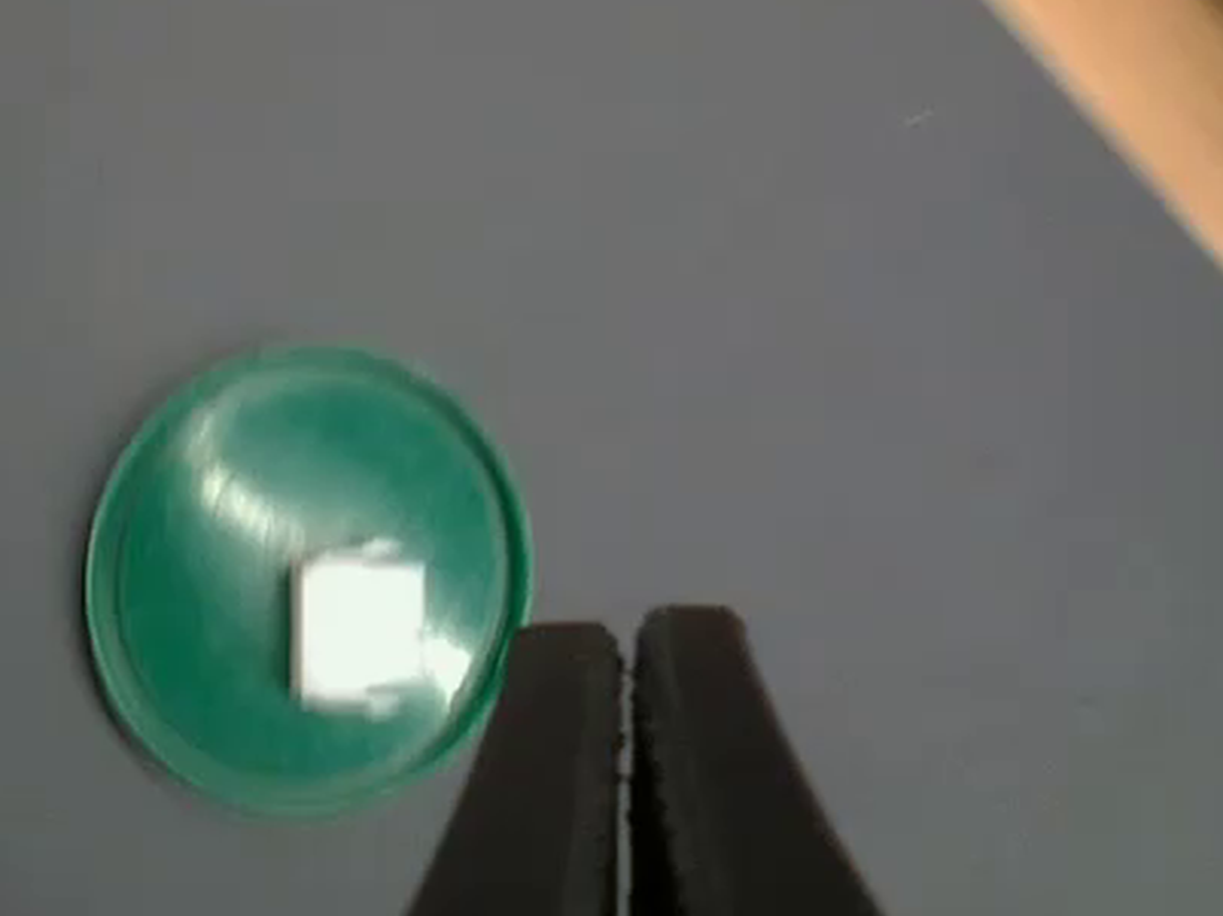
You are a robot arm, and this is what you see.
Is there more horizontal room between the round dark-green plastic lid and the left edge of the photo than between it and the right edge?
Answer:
no
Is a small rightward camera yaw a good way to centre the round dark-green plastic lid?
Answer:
no
